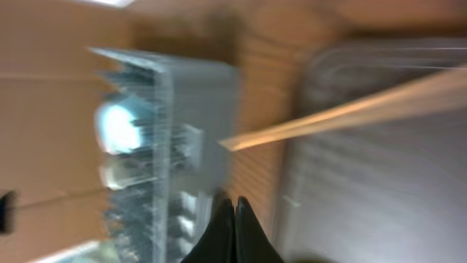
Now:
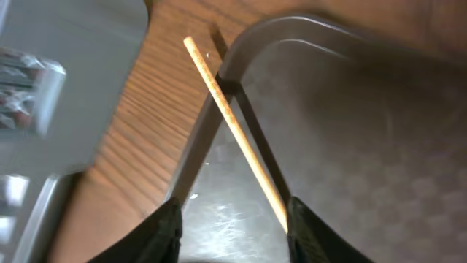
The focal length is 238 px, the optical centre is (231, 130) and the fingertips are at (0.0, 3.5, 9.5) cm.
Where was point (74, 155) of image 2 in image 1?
[215, 180]
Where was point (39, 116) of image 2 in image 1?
[194, 162]
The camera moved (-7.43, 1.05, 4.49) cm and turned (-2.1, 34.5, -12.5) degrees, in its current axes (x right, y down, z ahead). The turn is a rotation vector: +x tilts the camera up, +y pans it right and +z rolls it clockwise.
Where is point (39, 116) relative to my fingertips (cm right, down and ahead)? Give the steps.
Match in image 1: (194, 162)
Lens distortion: small
With the camera's turn undone = (194, 162) rotated by (2.1, -34.5, 12.5) degrees = (0, 131)
Shift in x = 0 - 39 = -39 px
Pixels from centre = 0 - 231 = -231 px
Depth = (focal length * move right - pixels from centre * move ahead) / shift = (238 * (-7.43) - (-231) * 4.49) / (-39) = (-1768.34 - (-1037.19)) / (-39) = -731.15 / (-39) = 18.7 cm
Right of the camera: about -15.3 cm
Down from the camera: about -1.1 cm
Offset = (right, down, depth) - fingertips = (-15.3, -1.1, 18.7) - (0.0, 3.5, 9.5) = (-15.3, -4.6, 9.2) cm
Between the fingers? no
